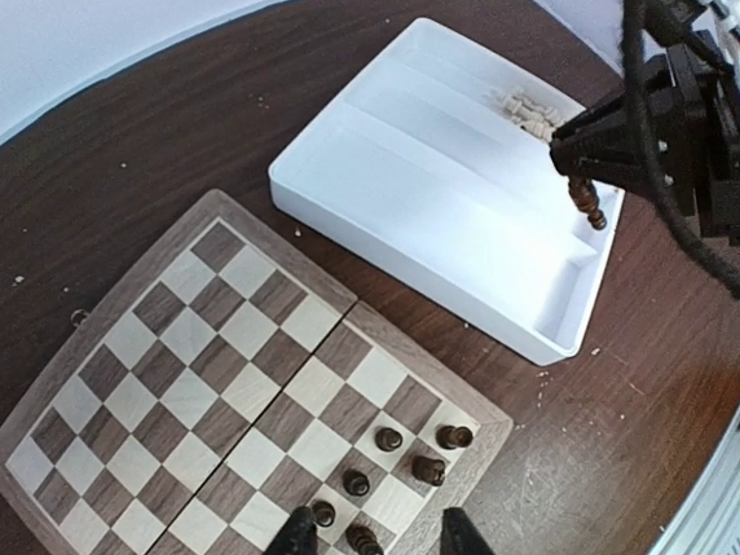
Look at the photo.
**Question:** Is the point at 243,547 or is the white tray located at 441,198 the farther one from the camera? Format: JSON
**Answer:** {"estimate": "white tray located at 441,198"}

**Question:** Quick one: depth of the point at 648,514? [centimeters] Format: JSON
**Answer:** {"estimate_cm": 29.3}

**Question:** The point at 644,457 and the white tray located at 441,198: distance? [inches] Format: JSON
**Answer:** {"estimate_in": 11.7}

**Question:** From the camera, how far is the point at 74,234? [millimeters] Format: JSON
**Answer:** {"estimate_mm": 316}

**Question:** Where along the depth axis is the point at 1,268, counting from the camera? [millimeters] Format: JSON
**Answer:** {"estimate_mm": 293}

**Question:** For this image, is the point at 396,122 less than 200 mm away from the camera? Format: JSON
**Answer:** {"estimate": false}

